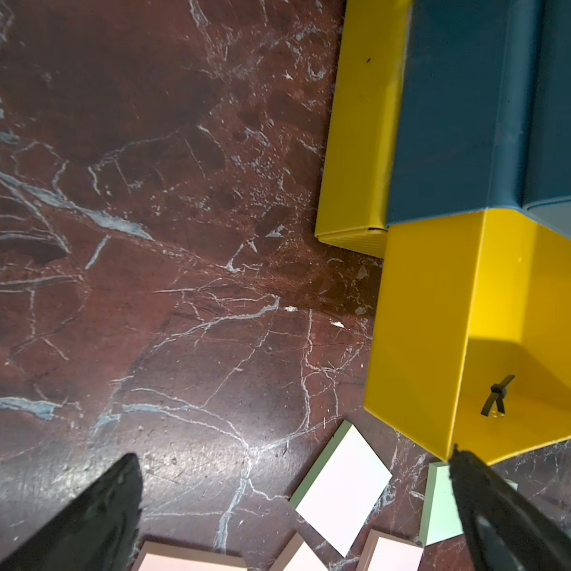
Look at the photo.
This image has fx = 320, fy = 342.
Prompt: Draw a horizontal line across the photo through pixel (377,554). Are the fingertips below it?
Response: No.

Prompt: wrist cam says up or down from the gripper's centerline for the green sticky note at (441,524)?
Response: Down.

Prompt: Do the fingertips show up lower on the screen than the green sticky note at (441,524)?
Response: No.

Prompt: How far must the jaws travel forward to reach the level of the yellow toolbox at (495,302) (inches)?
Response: About 6.7 inches.

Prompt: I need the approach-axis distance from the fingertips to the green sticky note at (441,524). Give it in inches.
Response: About 5.5 inches.

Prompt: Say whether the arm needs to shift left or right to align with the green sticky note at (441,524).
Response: Right.

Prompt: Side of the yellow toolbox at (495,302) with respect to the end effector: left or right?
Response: Right.

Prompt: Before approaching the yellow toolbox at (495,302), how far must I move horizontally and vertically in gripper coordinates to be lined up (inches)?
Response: 6.5 inches to the right; 1.8 inches down.

